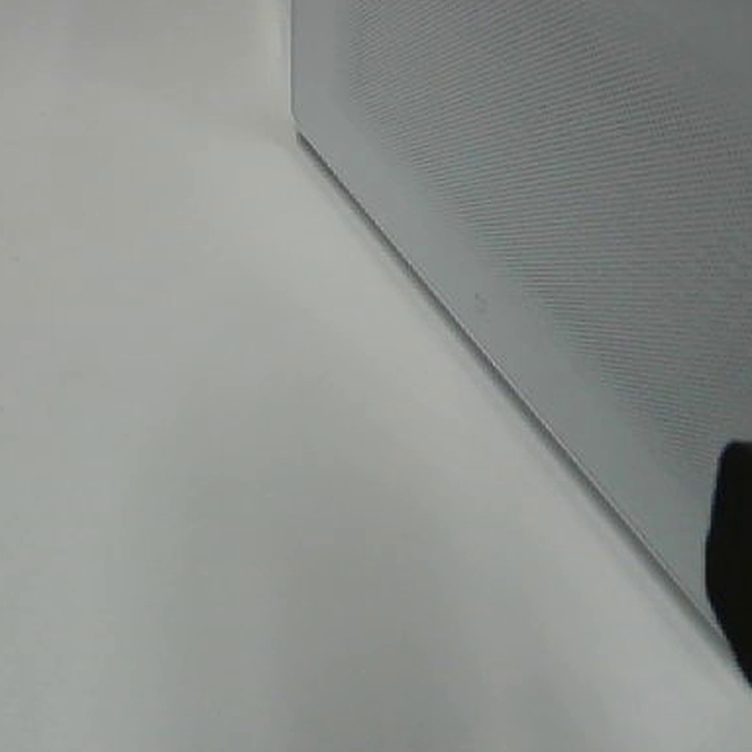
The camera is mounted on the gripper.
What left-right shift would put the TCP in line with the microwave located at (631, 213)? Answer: 10.0 cm to the right
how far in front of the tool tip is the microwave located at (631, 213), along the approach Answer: roughly 19.5 cm
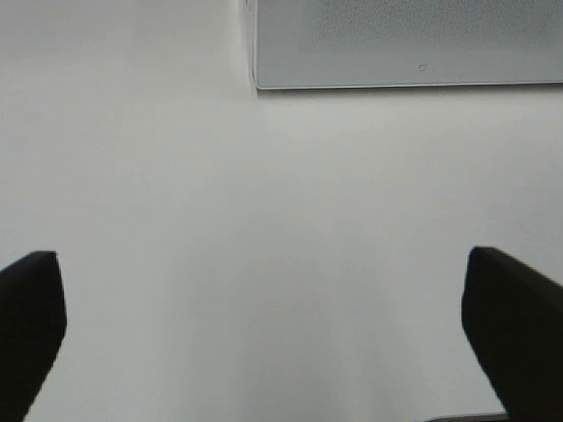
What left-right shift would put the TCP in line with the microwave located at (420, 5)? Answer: 14.5 cm to the right
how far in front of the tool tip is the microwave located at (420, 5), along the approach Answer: roughly 37.2 cm
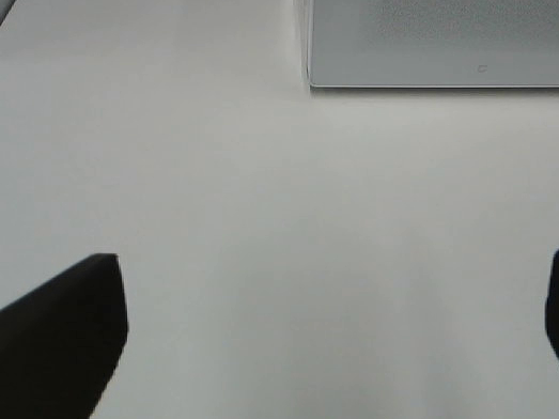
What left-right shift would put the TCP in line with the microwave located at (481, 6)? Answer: 12.4 cm to the right
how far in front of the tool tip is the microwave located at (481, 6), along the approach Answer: roughly 35.7 cm
